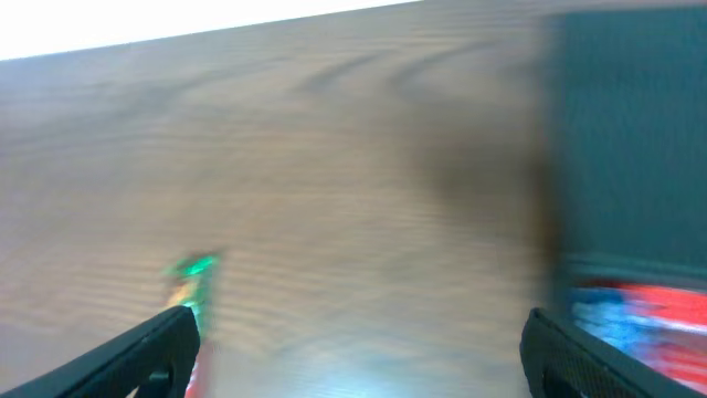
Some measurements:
the spot at pixel (x=476, y=187) depth estimate - 294 mm
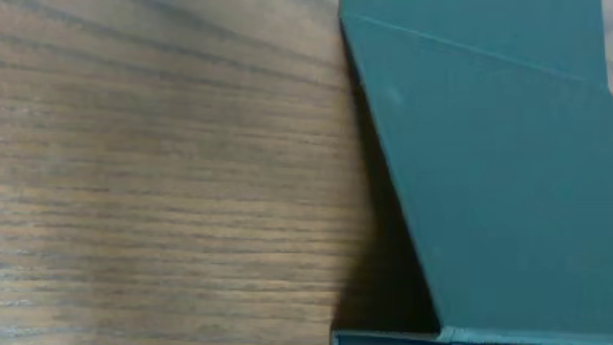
the spot at pixel (x=255, y=71) depth estimate - 261 mm
